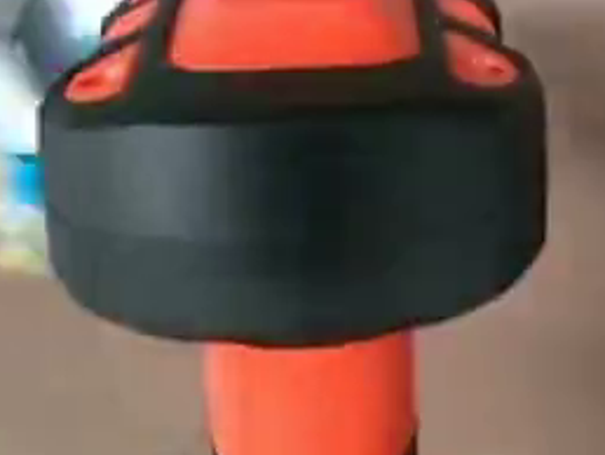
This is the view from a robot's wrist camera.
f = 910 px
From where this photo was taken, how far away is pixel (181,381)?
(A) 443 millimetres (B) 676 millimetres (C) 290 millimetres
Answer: (A)
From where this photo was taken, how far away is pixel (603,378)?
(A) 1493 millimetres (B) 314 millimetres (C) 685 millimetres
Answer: (B)
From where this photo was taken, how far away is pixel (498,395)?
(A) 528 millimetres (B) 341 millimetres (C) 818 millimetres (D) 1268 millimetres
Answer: (B)
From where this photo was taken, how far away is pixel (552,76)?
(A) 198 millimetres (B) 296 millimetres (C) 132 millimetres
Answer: (B)
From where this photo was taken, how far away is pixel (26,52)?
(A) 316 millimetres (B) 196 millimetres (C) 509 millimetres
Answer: (A)
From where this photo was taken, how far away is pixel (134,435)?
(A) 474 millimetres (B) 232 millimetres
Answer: (A)
